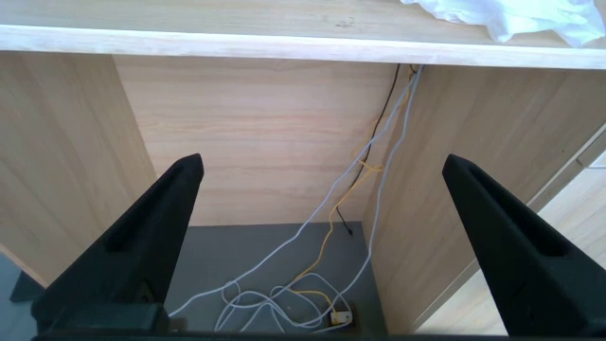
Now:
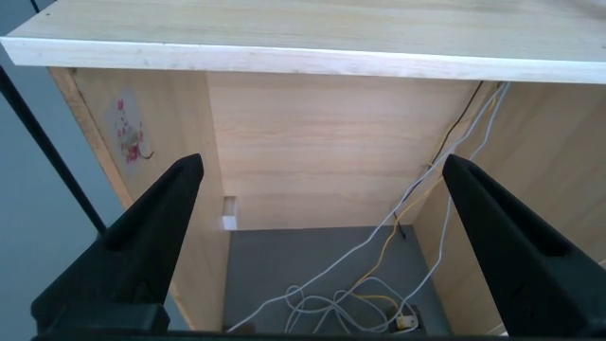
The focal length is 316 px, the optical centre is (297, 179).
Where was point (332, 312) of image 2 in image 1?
[266, 307]
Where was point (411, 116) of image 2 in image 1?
[333, 110]
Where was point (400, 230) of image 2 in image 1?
[344, 227]
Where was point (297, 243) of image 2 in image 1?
[241, 238]
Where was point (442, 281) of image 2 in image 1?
[380, 277]
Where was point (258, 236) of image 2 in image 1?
[203, 230]
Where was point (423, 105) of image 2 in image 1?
[343, 100]
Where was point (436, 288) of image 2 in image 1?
[376, 284]
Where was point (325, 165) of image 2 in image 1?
[257, 159]
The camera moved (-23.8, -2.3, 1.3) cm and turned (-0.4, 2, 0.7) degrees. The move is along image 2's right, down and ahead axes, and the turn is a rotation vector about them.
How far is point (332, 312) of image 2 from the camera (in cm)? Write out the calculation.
In image 1: (266, 307)
Lens distortion: small
Corrected for the turn = (266, 307) rotated by (0.4, -2, -0.7) degrees = (256, 305)
Shift in x = 256 - 332 = -76 px
Pixels from centre = 256 - 297 = -41 px
Depth = (focal length * move right - pixels from centre * move ahead) / shift = (316 * (-23.8) - (-41) * 1.3) / (-76) = (-7520.8 - (-53.3)) / (-76) = -7467.5 / (-76) = 98.3 cm
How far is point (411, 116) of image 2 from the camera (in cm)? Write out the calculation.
In image 1: (333, 110)
Lens distortion: small
Corrected for the turn = (333, 110) rotated by (0.4, -2, -0.7) degrees = (321, 108)
Shift in x = 321 - 411 = -90 px
Pixels from centre = 321 - 297 = 24 px
Depth = (focal length * move right - pixels from centre * move ahead) / shift = (316 * (-23.8) - 24 * 1.3) / (-90) = (-7520.8 - 31.2) / (-90) = -7552 / (-90) = 83.9 cm
